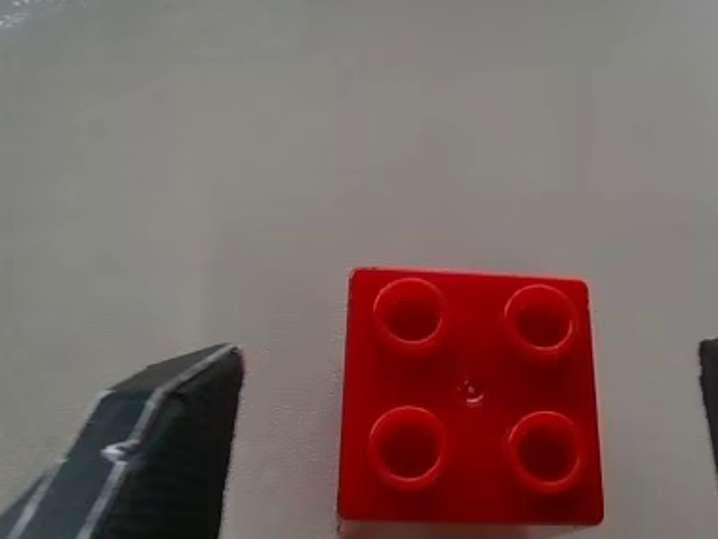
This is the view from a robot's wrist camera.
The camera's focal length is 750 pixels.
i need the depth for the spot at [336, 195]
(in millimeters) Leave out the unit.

140

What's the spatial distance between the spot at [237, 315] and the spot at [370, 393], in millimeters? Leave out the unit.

40

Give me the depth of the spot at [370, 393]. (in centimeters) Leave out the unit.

9.8

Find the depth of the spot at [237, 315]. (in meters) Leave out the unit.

0.130

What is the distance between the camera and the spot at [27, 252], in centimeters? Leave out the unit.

13.7

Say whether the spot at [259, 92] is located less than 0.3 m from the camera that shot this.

Yes.

